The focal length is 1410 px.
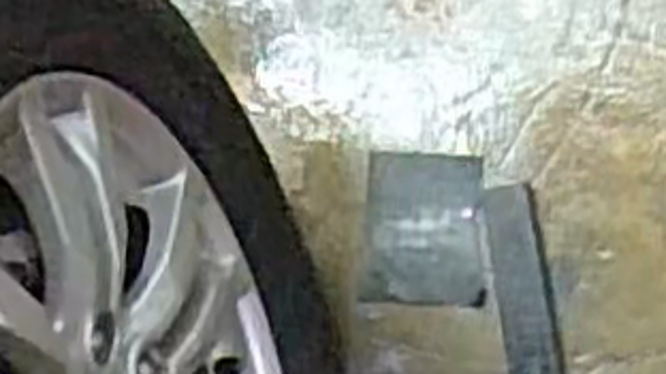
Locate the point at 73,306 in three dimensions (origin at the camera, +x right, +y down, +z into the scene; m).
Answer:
(-0.169, 0.078, 0.934)

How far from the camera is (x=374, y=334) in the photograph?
1307mm

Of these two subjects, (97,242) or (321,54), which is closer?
(97,242)

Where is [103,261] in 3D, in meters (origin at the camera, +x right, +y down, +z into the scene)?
(-0.154, 0.050, 0.960)

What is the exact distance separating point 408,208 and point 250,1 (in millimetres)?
279

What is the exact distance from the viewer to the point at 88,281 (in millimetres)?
947

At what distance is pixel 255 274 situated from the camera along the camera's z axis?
1.195 m

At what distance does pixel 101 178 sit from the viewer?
966 millimetres

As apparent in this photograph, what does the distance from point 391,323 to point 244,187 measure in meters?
0.215

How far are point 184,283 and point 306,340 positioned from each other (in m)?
0.175

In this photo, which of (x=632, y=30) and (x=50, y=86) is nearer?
(x=50, y=86)

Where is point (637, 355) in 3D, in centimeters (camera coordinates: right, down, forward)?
(26.9, 14.9, 123.3)

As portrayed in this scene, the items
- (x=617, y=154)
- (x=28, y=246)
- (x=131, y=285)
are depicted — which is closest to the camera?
(x=28, y=246)

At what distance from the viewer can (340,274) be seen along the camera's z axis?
4.332 feet

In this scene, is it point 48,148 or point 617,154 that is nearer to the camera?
point 48,148

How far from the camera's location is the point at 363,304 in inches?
51.64

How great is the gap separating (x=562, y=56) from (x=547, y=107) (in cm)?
5.2

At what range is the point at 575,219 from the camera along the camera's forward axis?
1.273 meters

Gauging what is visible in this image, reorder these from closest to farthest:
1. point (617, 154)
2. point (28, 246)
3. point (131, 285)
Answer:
point (28, 246)
point (131, 285)
point (617, 154)

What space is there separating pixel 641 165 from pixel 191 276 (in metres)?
0.437

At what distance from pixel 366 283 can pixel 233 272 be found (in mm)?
190

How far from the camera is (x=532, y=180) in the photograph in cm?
129.6

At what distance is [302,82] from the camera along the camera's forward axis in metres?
1.392
